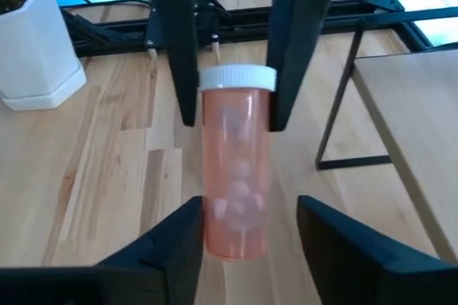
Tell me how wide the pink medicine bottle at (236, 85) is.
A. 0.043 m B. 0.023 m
B

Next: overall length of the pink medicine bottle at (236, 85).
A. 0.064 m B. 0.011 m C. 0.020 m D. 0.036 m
A

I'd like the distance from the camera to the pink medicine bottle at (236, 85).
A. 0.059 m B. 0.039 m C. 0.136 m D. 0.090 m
D

